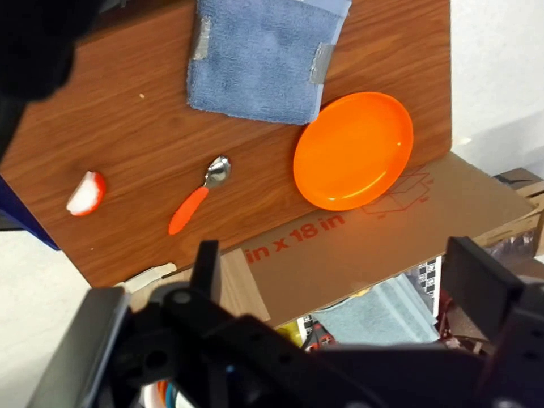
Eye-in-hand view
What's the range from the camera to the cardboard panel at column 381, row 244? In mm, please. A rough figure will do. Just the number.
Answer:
561
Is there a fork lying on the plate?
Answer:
No, the plate is empty.
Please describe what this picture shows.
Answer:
A view past black gripper parts shows a wood-grain table holding an orange plate, a spoon with an orange handle, a small red and white object and a folded blue cloth, with an open cardboard box alongside.
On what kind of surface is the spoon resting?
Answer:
A brown wood-grain tabletop.
